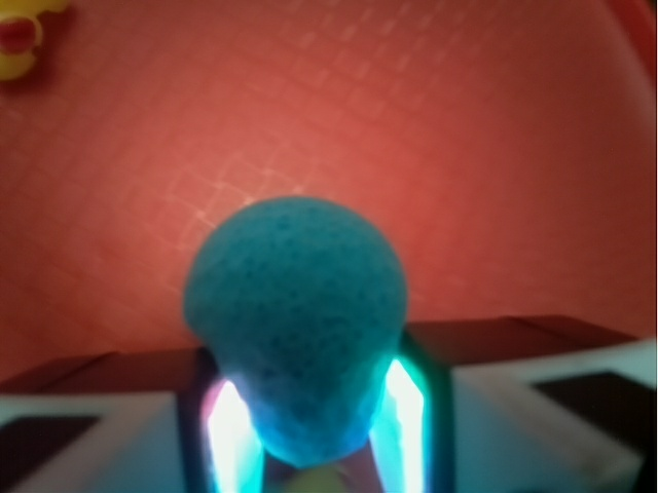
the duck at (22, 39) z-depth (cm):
6.5
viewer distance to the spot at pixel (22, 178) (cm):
7.2
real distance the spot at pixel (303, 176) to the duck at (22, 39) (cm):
7.0
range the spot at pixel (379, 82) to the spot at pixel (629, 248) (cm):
8.7
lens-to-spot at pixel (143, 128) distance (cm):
7.7
